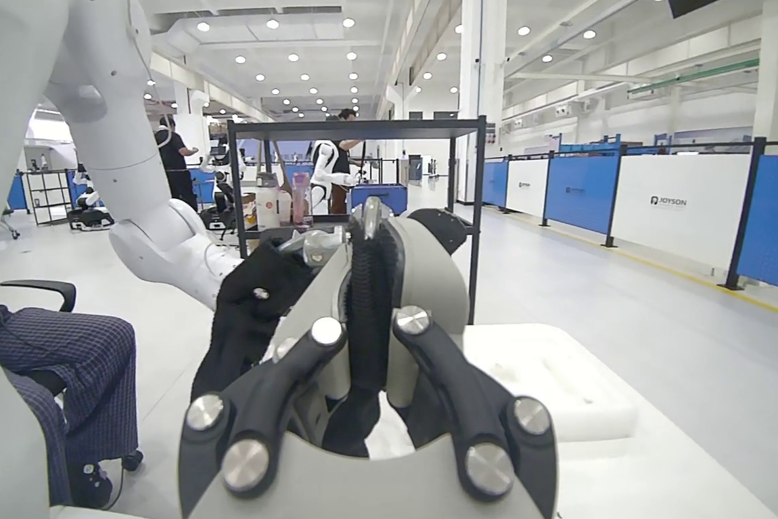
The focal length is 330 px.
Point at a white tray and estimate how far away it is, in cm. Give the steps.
Location: (555, 373)
Opposite edges: (495, 325), (621, 438)
Size in the image = sqrt((621 - 495)**2 + (438 - 325)**2) = 169 px
Physical size ~ 26.7 cm
Depth = focal length * physical size / size in the image = 330 * 26.7 / 169 = 52.1 cm
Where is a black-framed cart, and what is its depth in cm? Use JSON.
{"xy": [355, 128], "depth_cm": 94.8}
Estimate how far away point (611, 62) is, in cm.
574.6
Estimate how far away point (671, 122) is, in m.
5.035
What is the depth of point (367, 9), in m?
6.498
